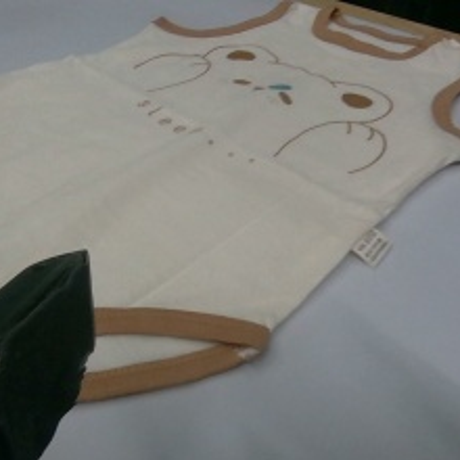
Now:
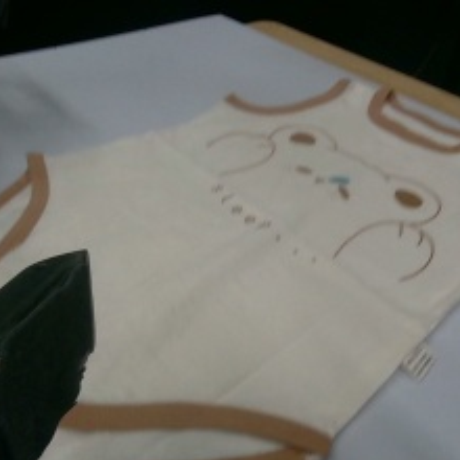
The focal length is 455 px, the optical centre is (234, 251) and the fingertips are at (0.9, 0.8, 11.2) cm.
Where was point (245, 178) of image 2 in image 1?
[176, 93]
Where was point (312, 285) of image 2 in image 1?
[249, 183]
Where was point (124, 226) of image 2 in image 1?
[33, 144]
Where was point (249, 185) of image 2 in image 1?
[180, 98]
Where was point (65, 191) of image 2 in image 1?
out of view
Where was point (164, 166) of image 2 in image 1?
[83, 86]
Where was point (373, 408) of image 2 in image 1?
[320, 296]
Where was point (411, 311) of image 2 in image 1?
[362, 199]
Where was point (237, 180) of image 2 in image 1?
[166, 95]
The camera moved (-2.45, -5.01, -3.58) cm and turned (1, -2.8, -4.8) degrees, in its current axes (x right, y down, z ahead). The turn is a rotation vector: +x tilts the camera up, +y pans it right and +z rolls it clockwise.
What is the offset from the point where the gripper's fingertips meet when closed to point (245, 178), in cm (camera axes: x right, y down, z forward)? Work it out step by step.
Match in image 1: (176, 93)
Lens distortion: small
With the camera's turn undone = (176, 93) rotated by (-1, 2.8, 4.8) degrees = (212, 99)
Disparity in y = 99 - 178 = -79 px
Pixels from centre = 99 - 251 = -152 px
Depth = (focal length * move down - pixels from centre * move ahead) / disparity = (455 * (-5.01) - (-152) * (-3.58)) / (-79) = (-2279.55 - 544.16) / (-79) = -2823.71 / (-79) = 35.7 cm
Right of the camera = (x - centre x) * depth / focal length = (245 - 234) * 35.7 / 455 = 0.9 cm
Down from the camera = (y - centre y) * depth / focal length = (178 - 251) * 35.7 / 455 = -5.7 cm
From the fingertips = (right, down, depth) - fingertips = (0.9, -5.7, 35.7) - (0.9, 0.8, 11.2) = (0.0, -6.5, 24.5) cm
Would closing now pinch that exact spot? no
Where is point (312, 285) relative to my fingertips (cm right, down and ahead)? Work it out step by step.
Match in image 1: (249, 183)
Lens distortion: small
With the camera's turn undone = (249, 183) rotated by (-1, 2.8, 4.8) degrees = (277, 193)
Disparity in y = 193 - 285 = -92 px
Pixels from centre = 193 - 251 = -58 px
Depth = (focal length * move down - pixels from centre * move ahead) / disparity = (455 * (-5.01) - (-58) * (-3.58)) / (-92) = (-2279.55 - 207.64) / (-92) = -2487.19 / (-92) = 27.0 cm
Right of the camera = (x - centre x) * depth / focal length = (312 - 234) * 27.0 / 455 = 4.6 cm
Down from the camera = (y - centre y) * depth / focal length = (285 - 251) * 27.0 / 455 = 2.0 cm
From the fingertips = (right, down, depth) - fingertips = (4.6, 2.0, 27.0) - (0.9, 0.8, 11.2) = (3.7, 1.2, 15.8) cm
Would closing now pinch that exact spot? no
